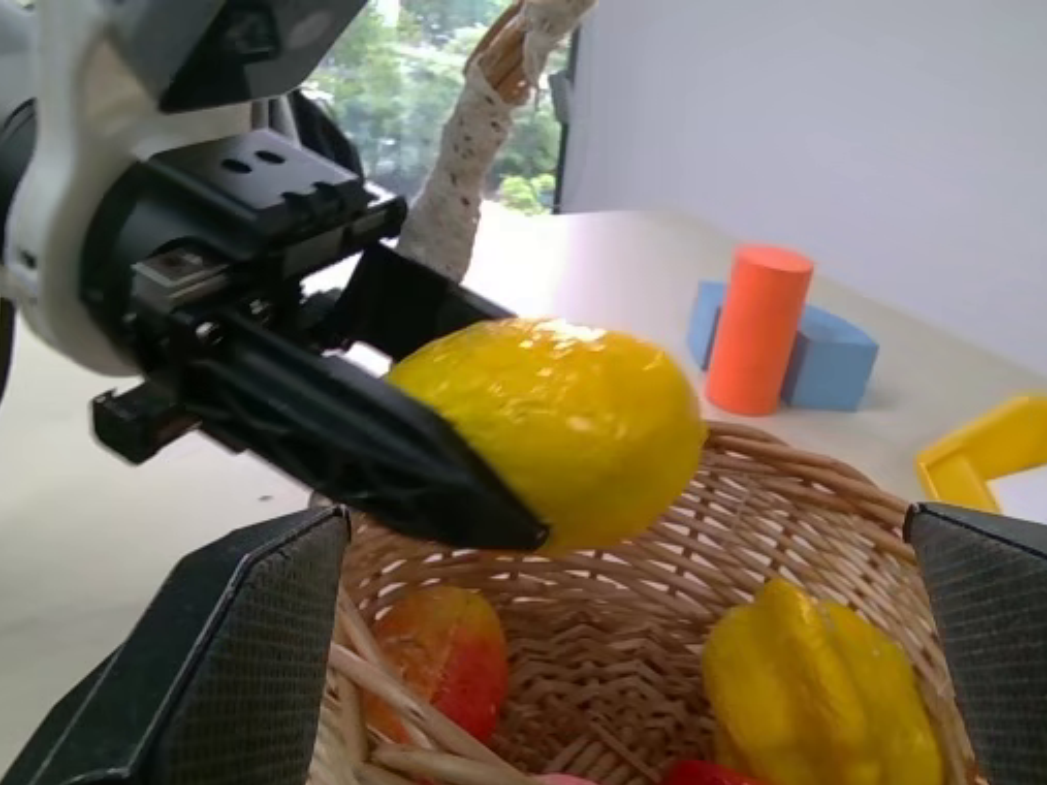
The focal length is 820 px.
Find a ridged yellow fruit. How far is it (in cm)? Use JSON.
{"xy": [818, 707], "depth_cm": 22.6}
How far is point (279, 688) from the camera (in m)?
0.08
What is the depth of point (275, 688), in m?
0.08
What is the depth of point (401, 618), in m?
0.23
